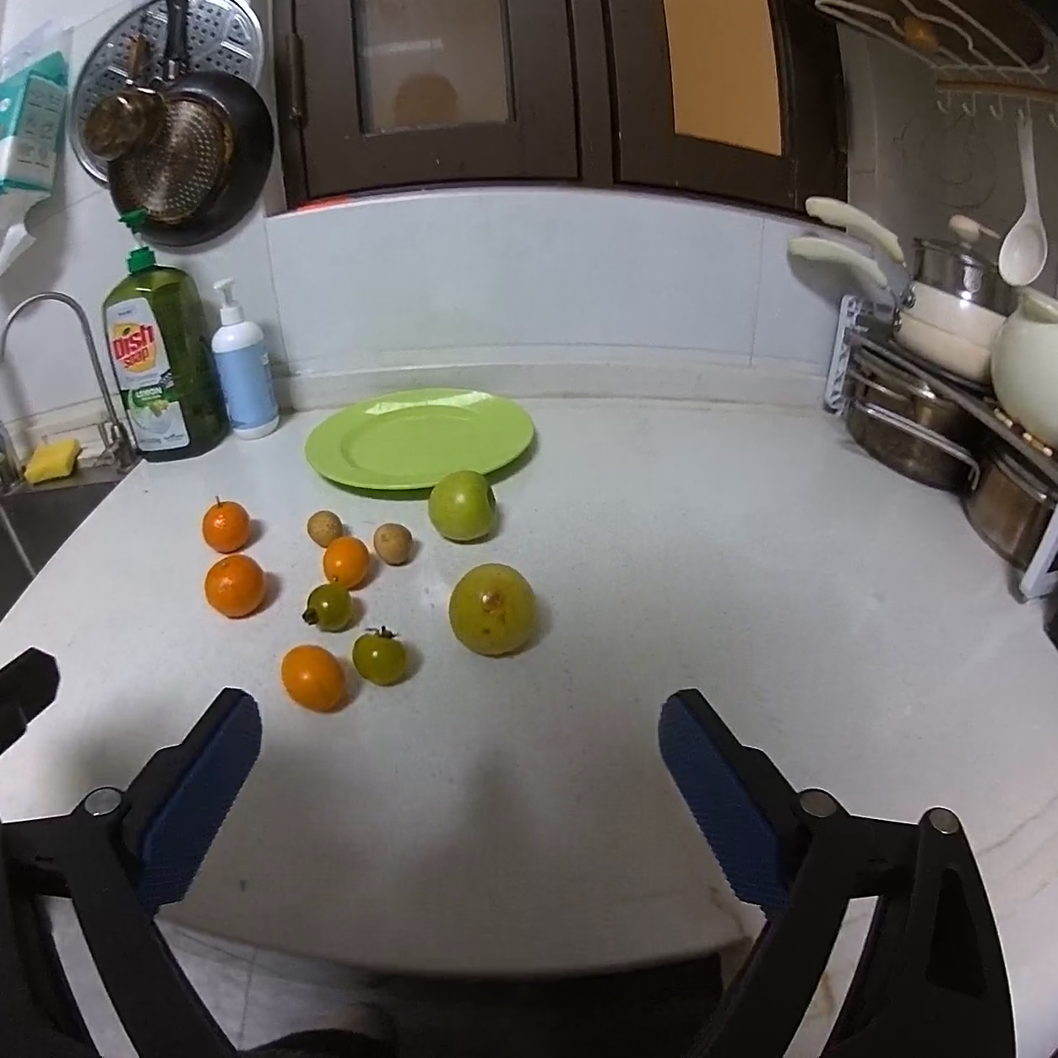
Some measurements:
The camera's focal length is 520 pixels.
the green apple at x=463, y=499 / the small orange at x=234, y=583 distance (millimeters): 162
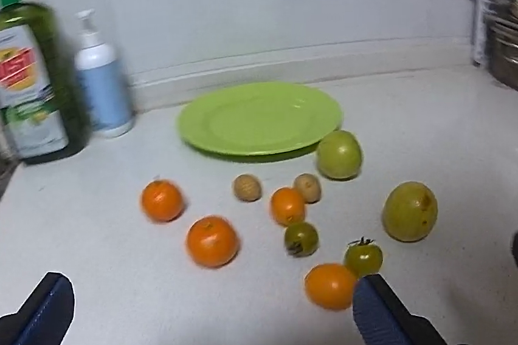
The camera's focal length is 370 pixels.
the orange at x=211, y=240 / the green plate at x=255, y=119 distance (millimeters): 264
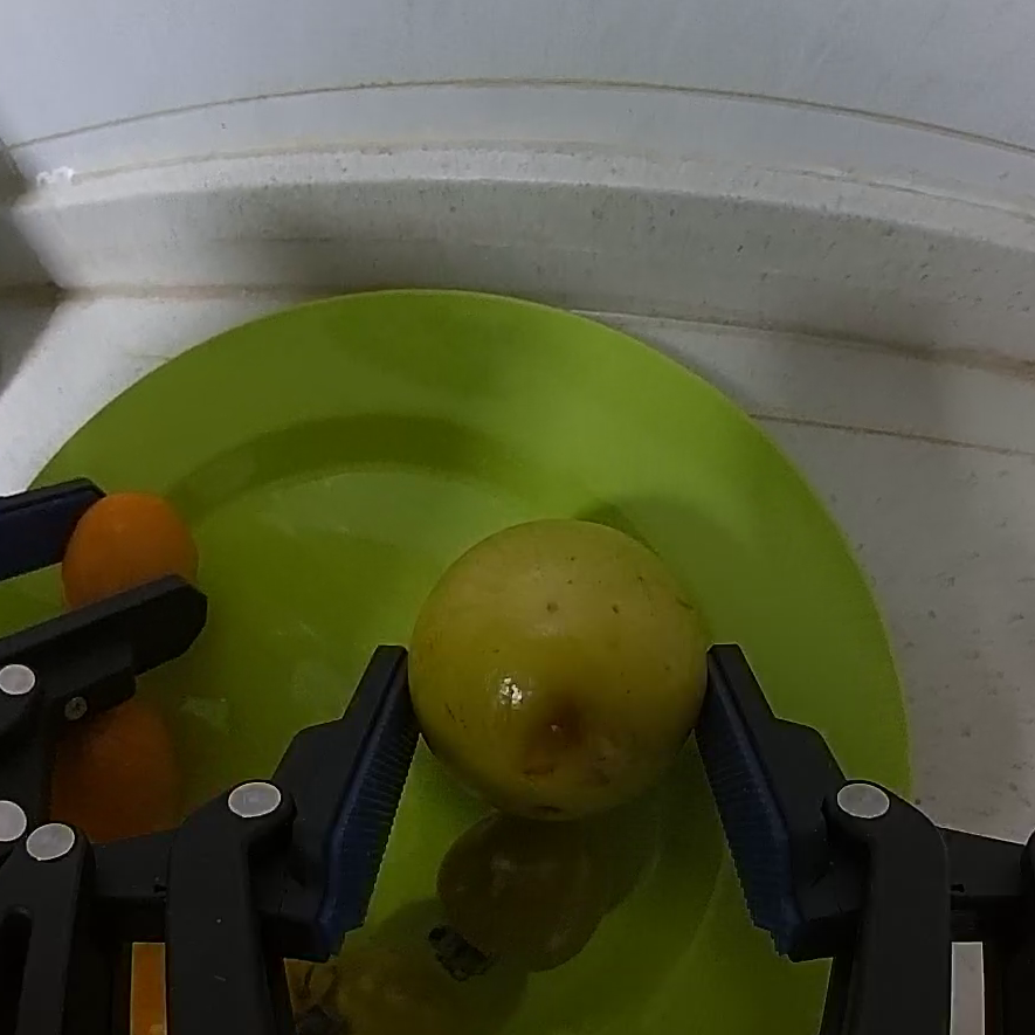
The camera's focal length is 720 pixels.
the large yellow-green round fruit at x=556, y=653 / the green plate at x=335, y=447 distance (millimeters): 96
